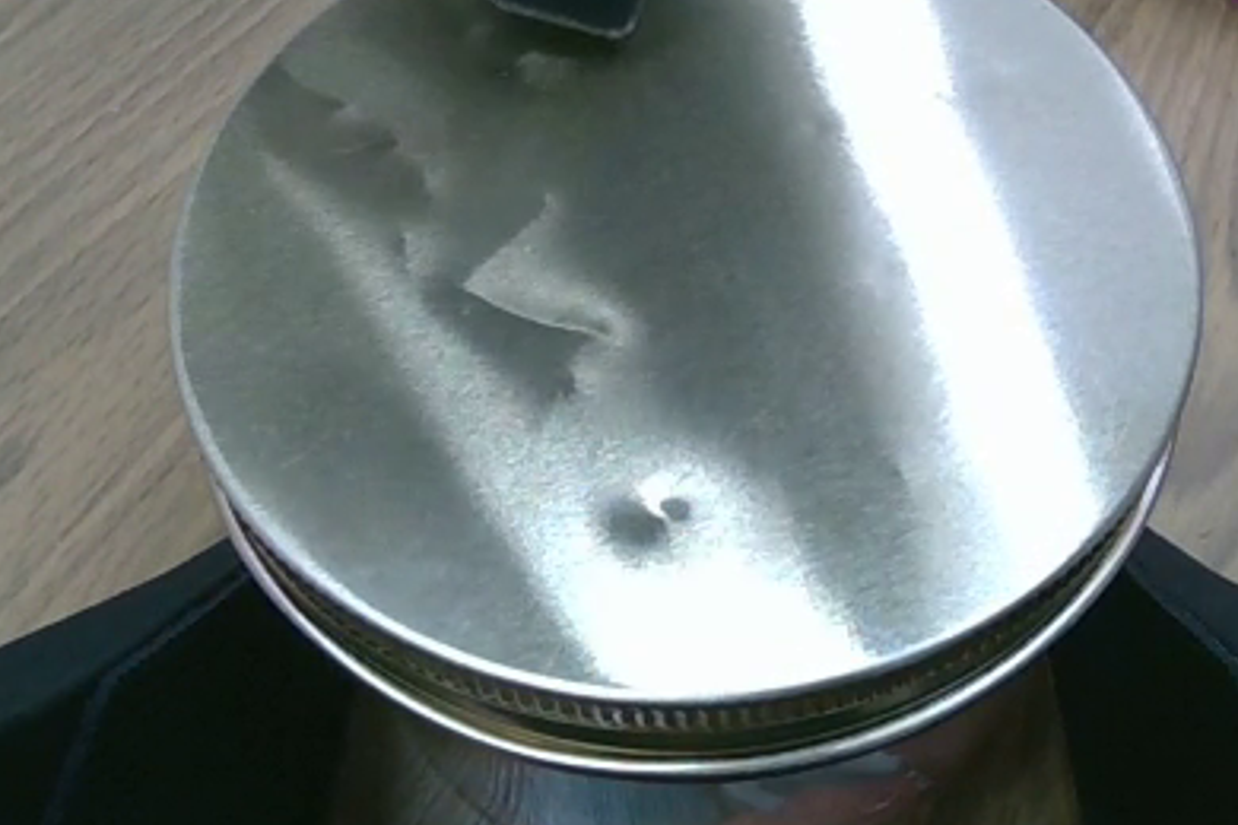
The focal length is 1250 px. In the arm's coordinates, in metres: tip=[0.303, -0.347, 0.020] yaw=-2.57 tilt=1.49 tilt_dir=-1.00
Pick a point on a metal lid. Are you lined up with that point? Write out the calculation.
Metal lid: at (680, 395)
Going straight down, the gripper lands at: (704, 504)
Gap right in the image ≈ -0.001 m
Gap up in the image ≈ -0.022 m (as if seen from straight overhead; perspective puts the point's pixel above the landing spot)
Image right, in the arm's axes = (cos(yaw), sin(yaw)) = (cos(-2.57), sin(-2.57)) = (-0.841, -0.541)
Image up, in the arm's axes = (-sin(yaw), cos(yaw)) = (0.541, -0.841)
Move = gap right × image right + gap up × image up = -0.001 × (-0.841, -0.541) + (-0.022) × (0.541, -0.841) = (-0.011, 0.019) m
Target = tip + move = (0.303, -0.347) + (-0.011, 0.019) = (0.292, -0.328) m
Length of the move = √((-0.011)² + 0.019²) = 0.022 m
Lined up (within 0.02 m)? 0.022 ≥ 0.02, so no
